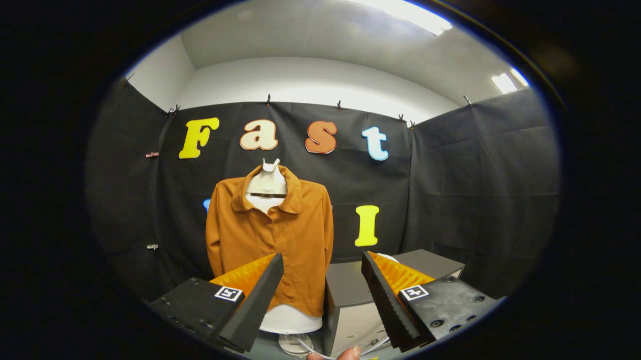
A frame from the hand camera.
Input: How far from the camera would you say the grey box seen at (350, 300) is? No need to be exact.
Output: approx. 342 mm
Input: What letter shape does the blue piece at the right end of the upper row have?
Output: It has the shape of a lowercase letter "t".
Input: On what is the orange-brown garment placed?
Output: The orange-brown garment is on a white torso-shaped mannequin.
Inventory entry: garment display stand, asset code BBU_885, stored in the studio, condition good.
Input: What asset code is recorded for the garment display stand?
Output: The recorded asset code is BBU_885.
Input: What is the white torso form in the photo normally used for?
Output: It is normally used for displaying or fitting clothing.
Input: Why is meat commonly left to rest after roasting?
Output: Resting allows the meat to retain more of its juices when it is carved.
